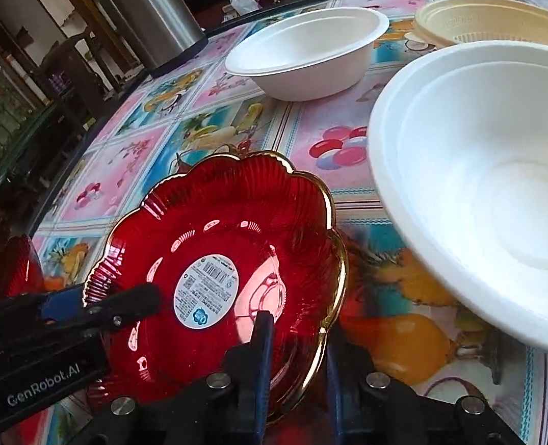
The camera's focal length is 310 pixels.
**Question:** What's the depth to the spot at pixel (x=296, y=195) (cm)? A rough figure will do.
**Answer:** ~15 cm

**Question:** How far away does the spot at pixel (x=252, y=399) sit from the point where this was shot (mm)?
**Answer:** ~73 mm

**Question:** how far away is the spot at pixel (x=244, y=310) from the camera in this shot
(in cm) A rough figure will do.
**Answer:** ~14 cm

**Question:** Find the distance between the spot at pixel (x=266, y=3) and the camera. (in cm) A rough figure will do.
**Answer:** ~182 cm

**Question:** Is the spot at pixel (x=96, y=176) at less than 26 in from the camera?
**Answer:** Yes

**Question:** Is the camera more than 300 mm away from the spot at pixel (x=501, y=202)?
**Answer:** No

